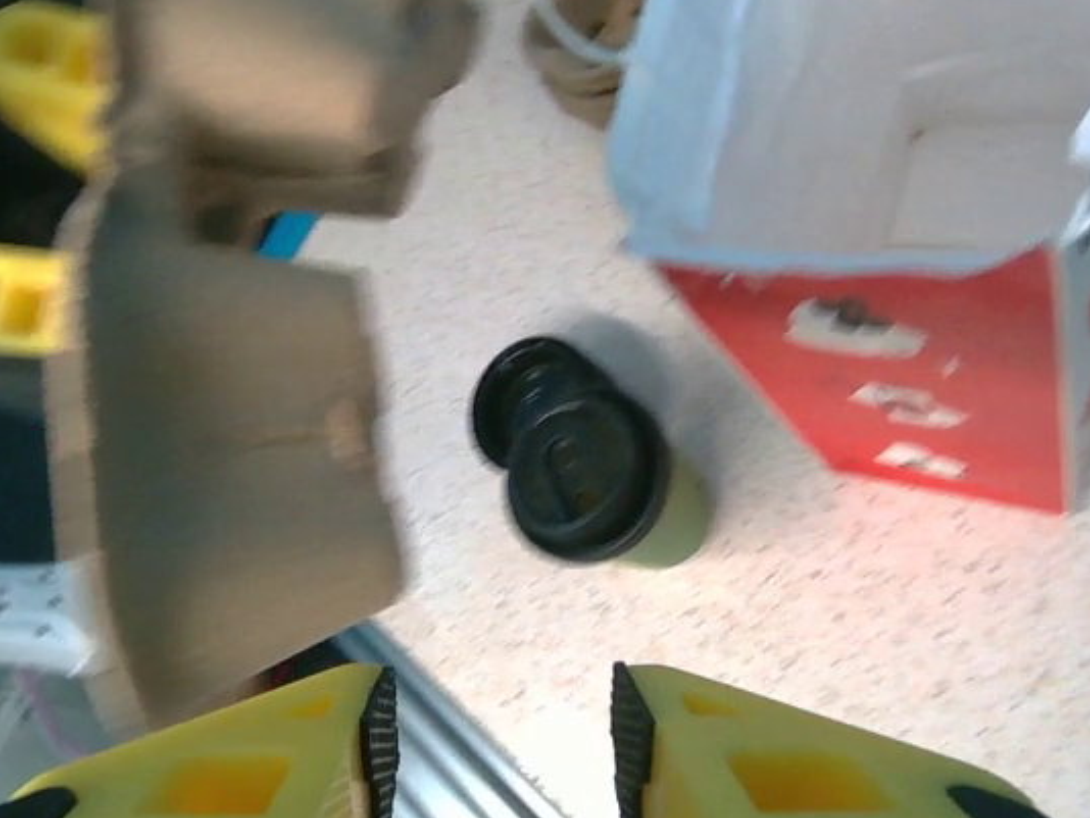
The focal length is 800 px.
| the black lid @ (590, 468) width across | 80 mm. |
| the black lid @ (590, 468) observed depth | 375 mm. |
